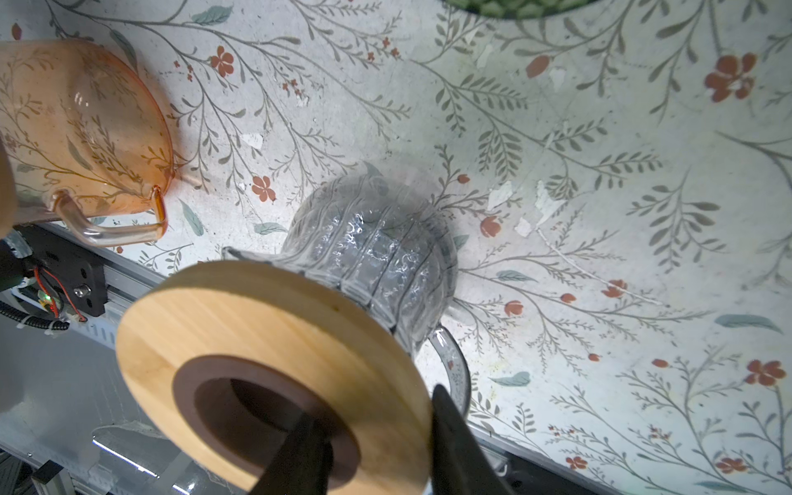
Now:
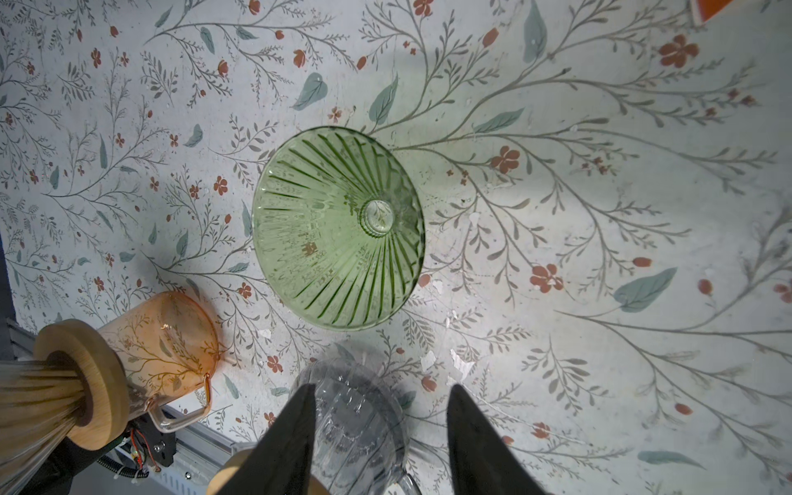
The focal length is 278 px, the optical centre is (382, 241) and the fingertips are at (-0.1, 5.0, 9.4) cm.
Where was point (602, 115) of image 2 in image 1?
out of view
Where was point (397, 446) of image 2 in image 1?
[446, 293]
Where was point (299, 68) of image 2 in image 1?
out of view
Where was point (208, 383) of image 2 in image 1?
[159, 198]
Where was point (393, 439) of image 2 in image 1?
[445, 282]
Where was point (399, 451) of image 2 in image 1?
[446, 299]
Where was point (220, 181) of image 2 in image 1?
out of view
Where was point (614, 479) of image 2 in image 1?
[674, 341]
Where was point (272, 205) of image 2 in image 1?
out of view
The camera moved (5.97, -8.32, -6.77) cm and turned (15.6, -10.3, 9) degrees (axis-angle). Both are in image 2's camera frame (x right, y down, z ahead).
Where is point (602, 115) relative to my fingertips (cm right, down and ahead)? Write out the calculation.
In image 1: out of view, so can't triangulate
Estimated depth ≈ 15.5 cm
Right of the camera ≈ 12.3 cm
Down from the camera ≈ -6.6 cm
From the fingertips = (right, down, depth) - fingertips = (12.3, -6.6, 15.5) - (-0.1, 5.0, 9.4) = (12.4, -11.6, 6.1) cm
Would the fingertips close on that exact spot? no
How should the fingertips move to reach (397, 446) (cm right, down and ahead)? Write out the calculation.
In image 1: (446, 293)
Lens distortion: small
Without the rotation = (446, 293) rotated by (-15.6, 10.3, -9) degrees = (526, 367)
Parallax in x = 526 - 397 = 129 px
Pixels from centre = 526 - 382 = 144 px
Depth = (focal length · move right - pixels from centre · move ahead) / parallax = (278 · 5.97 - 144 · (-6.77)) / 129 = (1659.66 - (-974.88)) / 129 = 2634.54 / 129 = 20.4 cm
Right of the camera ≈ 1.2 cm
Down from the camera ≈ 14.1 cm
From the fingertips = (right, down, depth) - fingertips = (1.2, 14.1, 20.4) - (-0.1, 5.0, 9.4) = (1.3, 9.1, 11.0) cm
Would the fingertips close on that exact spot? no
